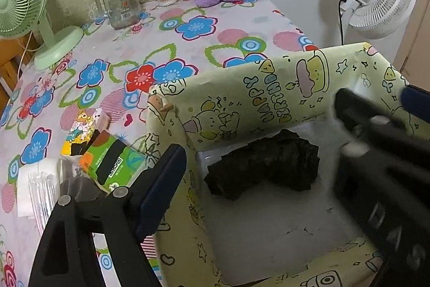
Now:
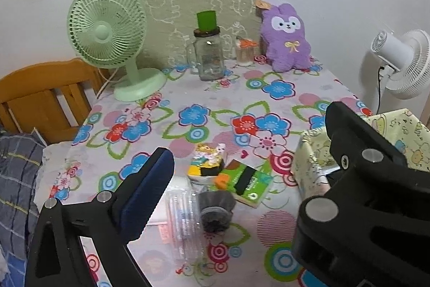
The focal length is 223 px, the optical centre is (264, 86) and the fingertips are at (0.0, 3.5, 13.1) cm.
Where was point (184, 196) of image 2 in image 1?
[48, 184]
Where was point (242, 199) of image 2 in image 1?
[105, 190]
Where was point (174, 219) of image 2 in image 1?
[38, 214]
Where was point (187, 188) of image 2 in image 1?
[54, 173]
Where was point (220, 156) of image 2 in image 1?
[93, 126]
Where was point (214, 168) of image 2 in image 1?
[84, 144]
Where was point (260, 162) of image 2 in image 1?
[144, 131]
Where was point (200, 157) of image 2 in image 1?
[74, 129]
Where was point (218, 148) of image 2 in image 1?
[94, 116]
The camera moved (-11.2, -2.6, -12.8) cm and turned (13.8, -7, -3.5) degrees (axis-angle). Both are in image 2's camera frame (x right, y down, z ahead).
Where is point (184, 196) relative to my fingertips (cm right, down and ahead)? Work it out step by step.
In image 1: (48, 184)
Lens distortion: too large to triangulate
Depth ≈ 24.2 cm
Right of the camera ≈ -10.1 cm
Down from the camera ≈ 13.8 cm
From the fingertips = (right, down, depth) - fingertips = (-10.1, 13.8, 24.2) - (0.0, 3.5, 13.1) = (-10.1, 10.3, 11.1) cm
Between the fingers? no
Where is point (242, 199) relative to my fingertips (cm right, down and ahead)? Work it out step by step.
In image 1: (105, 190)
Lens distortion: too large to triangulate
Depth ≈ 27.5 cm
Right of the camera ≈ -3.0 cm
Down from the camera ≈ 15.3 cm
From the fingertips = (right, down, depth) - fingertips = (-3.0, 15.3, 27.5) - (0.0, 3.5, 13.1) = (-3.0, 11.8, 14.4) cm
Between the fingers? no
